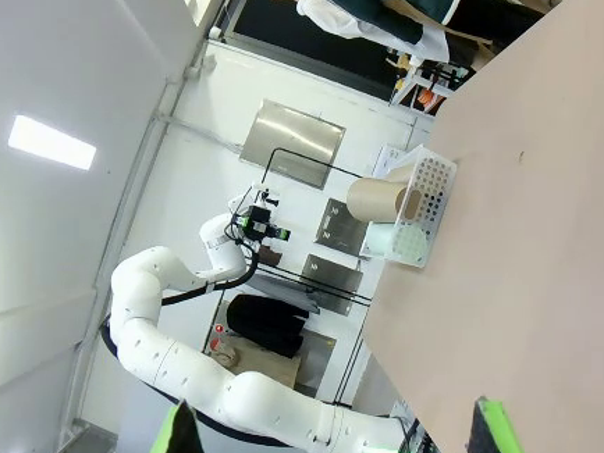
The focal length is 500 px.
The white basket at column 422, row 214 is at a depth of 83.2 centimeters.
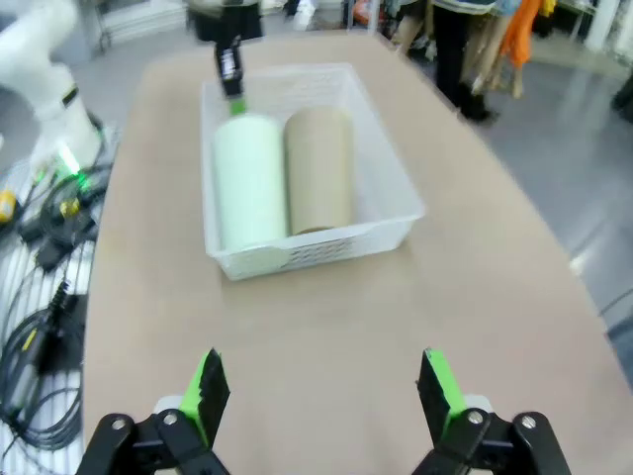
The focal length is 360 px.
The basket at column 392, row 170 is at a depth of 39.4 centimeters.
